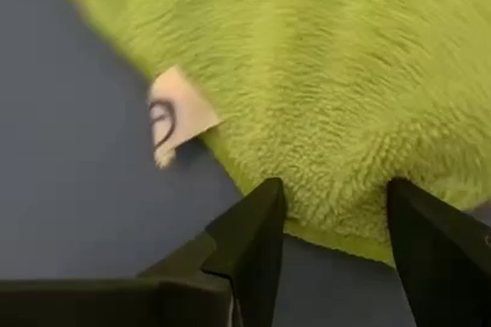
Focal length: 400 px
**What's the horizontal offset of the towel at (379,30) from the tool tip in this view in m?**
right by 0.013

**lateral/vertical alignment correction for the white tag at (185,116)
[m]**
left by 0.041 / up by 0.021

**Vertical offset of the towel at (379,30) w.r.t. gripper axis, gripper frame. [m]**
up by 0.044

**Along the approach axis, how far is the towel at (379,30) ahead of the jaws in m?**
0.016

